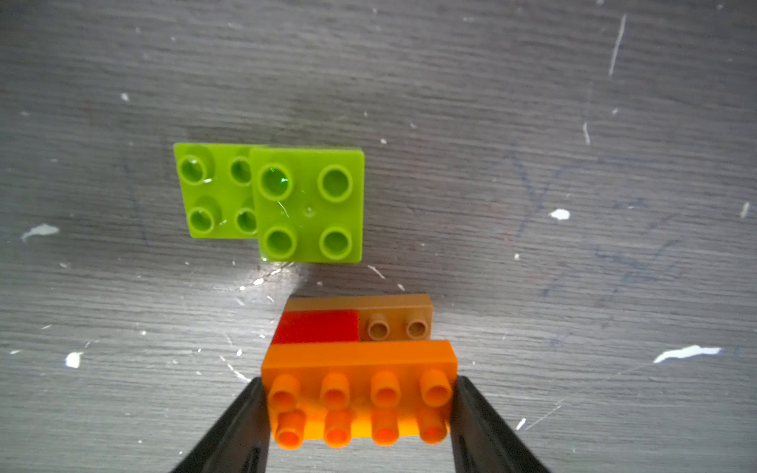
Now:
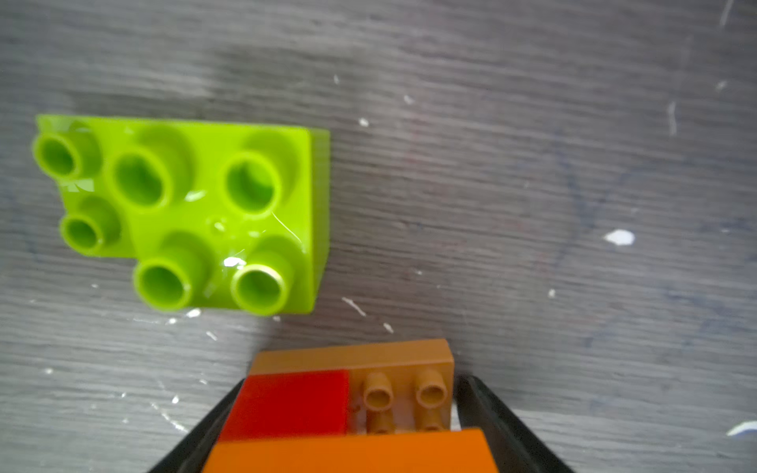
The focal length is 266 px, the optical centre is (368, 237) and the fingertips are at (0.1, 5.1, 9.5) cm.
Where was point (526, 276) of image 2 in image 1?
[498, 244]
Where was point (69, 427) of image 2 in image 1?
[154, 379]
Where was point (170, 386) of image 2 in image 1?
[236, 341]
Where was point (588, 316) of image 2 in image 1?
[543, 272]
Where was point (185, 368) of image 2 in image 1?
[249, 325]
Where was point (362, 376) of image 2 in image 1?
[368, 315]
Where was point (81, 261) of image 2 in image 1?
[179, 244]
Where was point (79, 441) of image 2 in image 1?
[160, 392]
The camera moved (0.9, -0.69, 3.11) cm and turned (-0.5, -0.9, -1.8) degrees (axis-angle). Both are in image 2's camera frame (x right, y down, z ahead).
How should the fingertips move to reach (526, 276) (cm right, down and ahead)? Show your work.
In image 1: (498, 244)
Lens distortion: small
Without the rotation = (498, 244) rotated by (0.5, 0.9, 1.8) degrees = (503, 246)
Disparity in y = 246 - 276 = -30 px
Pixels from centre = 246 - 237 = 9 px
Depth = (focal length · move down - pixels from centre · move ahead) / disparity = (266 · (-0.69) - 9 · 3.11) / (-30) = (-183.54 - 27.99) / (-30) = -211.53 / (-30) = 7.1 cm
Right of the camera = (x - centre x) · depth / focal length = (526 - 368) · 7.1 / 266 = 4.2 cm
Down from the camera = (y - centre y) · depth / focal length = (276 - 237) · 7.1 / 266 = 1.0 cm
From the fingertips = (right, down, depth) - fingertips = (4.2, 1.0, 7.1) - (0.1, 5.1, 9.5) = (4.1, -4.1, -2.4) cm
Between the fingers? no
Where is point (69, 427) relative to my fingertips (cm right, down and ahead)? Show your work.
In image 1: (154, 379)
Lens distortion: small
Without the rotation = (154, 379) rotated by (0.5, 0.9, 1.8) degrees = (158, 368)
Disparity in x = 158 - 69 = 89 px
Pixels from centre = 158 - 368 = -210 px
Depth = (focal length · move right - pixels from centre · move ahead) / disparity = (266 · 0.9 - (-210) · 3.11) / 89 = (239.4 - (-653.1)) / 89 = 892.5 / 89 = 10.0 cm
Right of the camera ≈ -11.3 cm
Down from the camera ≈ 6.7 cm
From the fingertips = (right, down, depth) - fingertips = (-11.3, 6.7, 10.0) - (0.1, 5.1, 9.5) = (-11.4, 1.6, 0.5) cm
Between the fingers? no
